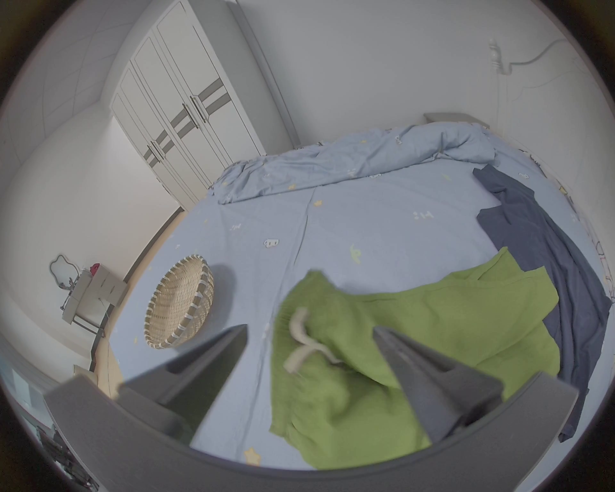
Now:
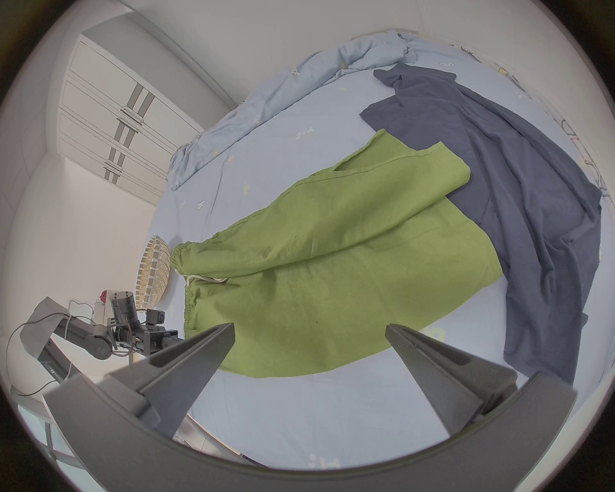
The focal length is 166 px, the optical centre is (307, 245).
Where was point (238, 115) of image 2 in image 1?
[328, 158]
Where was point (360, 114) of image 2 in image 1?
[476, 218]
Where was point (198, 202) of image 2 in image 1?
[267, 237]
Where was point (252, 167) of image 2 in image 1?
[358, 229]
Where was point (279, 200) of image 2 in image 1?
[424, 295]
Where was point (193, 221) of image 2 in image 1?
[259, 259]
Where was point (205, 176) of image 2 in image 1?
[275, 208]
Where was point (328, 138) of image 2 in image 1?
[452, 232]
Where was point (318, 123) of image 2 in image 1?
[435, 209]
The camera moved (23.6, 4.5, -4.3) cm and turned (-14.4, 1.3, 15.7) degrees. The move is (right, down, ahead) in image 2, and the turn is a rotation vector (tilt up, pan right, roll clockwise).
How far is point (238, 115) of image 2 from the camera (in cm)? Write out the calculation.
Same point in image 1: (328, 158)
Lens distortion: too large to triangulate
Estimated depth ≈ 54.2 cm
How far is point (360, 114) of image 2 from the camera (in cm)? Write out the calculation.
Same point in image 1: (476, 218)
Lens distortion: too large to triangulate
Estimated depth ≈ 29.1 cm
